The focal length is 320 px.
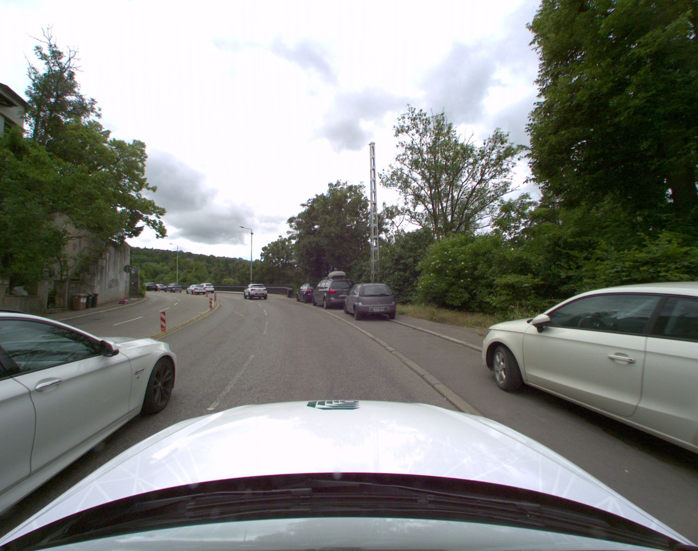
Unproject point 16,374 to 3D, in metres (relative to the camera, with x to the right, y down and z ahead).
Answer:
(-2.29, 0.67, 2.02)

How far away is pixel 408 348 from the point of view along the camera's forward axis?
695cm

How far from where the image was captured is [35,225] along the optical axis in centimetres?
1213

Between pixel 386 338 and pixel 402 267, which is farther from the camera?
pixel 402 267

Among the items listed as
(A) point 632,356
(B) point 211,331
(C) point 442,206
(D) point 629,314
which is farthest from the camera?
(C) point 442,206

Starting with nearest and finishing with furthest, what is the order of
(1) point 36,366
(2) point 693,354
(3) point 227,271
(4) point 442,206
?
(1) point 36,366 → (2) point 693,354 → (4) point 442,206 → (3) point 227,271

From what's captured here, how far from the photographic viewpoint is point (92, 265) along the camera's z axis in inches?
785

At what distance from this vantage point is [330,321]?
12.2 m

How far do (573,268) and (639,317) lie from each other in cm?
559

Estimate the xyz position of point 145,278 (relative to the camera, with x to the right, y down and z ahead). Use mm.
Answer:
(-25253, 331, 37514)

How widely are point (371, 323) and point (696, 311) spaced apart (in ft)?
29.9

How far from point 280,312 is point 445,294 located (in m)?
8.36

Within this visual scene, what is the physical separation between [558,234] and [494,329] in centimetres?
873

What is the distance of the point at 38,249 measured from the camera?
13165 mm

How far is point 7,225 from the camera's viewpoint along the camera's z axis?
42.4 feet

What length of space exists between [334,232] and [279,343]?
14.2 meters

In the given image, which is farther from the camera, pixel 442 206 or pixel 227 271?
pixel 227 271

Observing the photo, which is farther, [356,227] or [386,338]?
[356,227]

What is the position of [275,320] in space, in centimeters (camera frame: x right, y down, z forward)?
(-312, 186, 1305)

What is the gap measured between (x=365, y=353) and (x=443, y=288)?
21.9 feet

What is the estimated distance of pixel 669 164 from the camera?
239 inches

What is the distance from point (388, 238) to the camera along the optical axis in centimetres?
2131

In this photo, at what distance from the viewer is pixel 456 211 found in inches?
917
